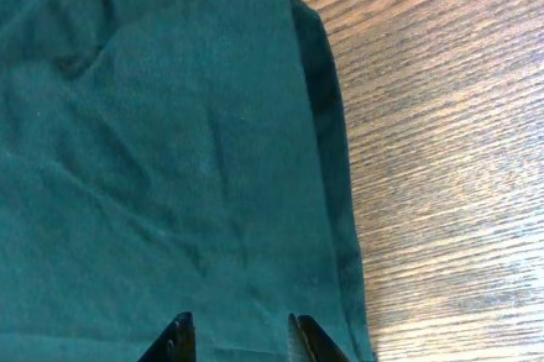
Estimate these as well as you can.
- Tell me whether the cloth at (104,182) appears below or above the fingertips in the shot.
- In the shot, the cloth at (104,182) is above the fingertips.
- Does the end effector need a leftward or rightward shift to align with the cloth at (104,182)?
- Confirmed: left.
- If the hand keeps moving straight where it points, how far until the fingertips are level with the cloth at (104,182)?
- 75 millimeters forward.
